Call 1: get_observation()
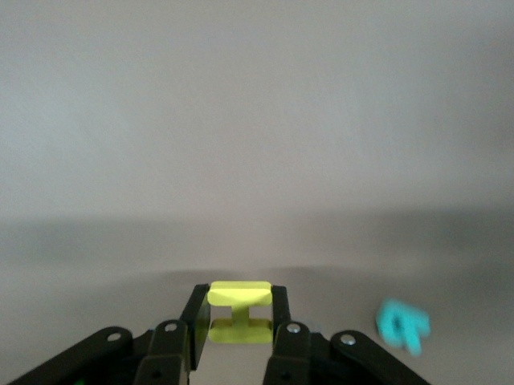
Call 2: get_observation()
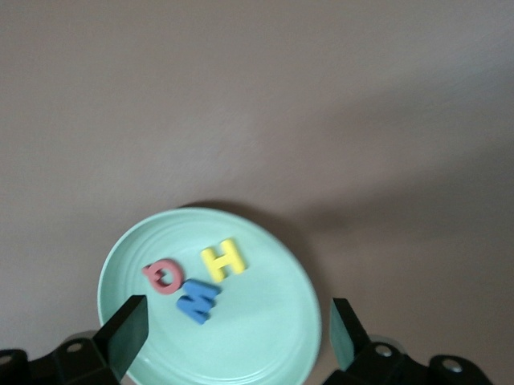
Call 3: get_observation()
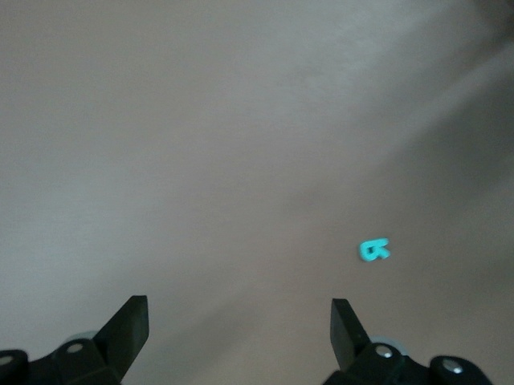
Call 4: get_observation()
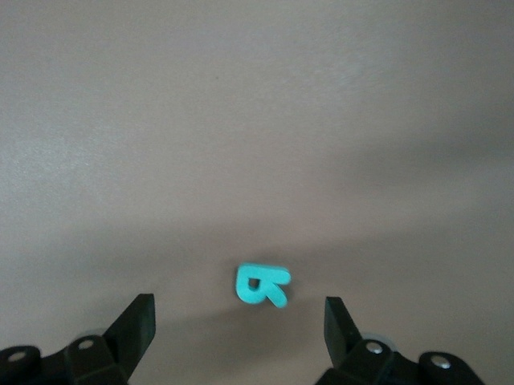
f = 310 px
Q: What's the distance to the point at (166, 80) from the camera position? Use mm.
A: 192 mm
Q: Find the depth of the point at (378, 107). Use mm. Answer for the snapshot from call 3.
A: 392 mm
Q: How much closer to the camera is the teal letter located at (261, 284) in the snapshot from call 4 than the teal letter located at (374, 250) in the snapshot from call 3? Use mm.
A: 197 mm
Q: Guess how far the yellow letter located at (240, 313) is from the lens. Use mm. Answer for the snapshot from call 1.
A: 151 mm
